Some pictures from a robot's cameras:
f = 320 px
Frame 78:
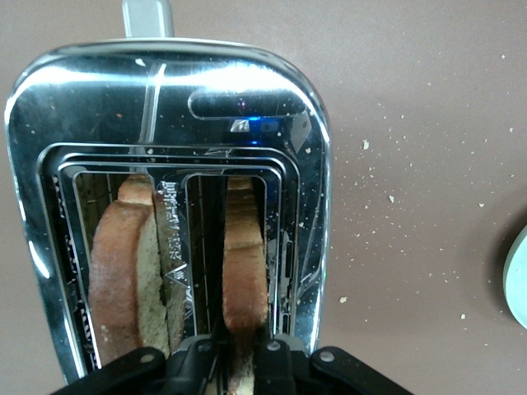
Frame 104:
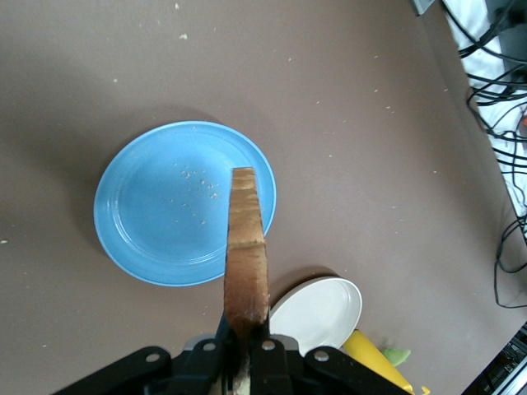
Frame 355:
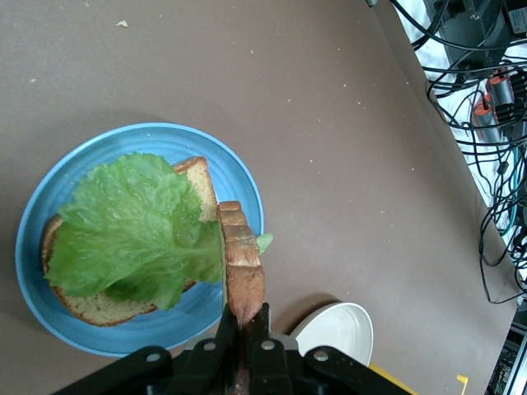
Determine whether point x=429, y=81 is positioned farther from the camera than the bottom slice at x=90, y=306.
Yes
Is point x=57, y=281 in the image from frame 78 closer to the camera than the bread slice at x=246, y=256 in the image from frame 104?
No
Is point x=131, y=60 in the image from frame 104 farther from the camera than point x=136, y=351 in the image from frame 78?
Yes
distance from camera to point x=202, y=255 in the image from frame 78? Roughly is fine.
0.17 m
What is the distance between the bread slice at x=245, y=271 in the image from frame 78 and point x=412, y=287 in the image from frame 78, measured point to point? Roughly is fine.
0.31 m
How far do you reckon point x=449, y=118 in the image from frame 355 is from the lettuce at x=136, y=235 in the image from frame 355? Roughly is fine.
0.56 m
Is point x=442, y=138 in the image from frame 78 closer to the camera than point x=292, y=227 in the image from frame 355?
Yes
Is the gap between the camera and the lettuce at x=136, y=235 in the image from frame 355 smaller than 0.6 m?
Yes
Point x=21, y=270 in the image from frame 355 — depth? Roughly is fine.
0.21 m
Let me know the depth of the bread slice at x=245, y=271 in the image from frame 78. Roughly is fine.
0.13 m
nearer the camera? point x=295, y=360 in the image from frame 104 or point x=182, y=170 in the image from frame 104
Point x=295, y=360 in the image from frame 104
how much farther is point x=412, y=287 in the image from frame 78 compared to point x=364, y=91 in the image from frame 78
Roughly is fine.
0.07 m
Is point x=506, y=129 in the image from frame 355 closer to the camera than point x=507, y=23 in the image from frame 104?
No
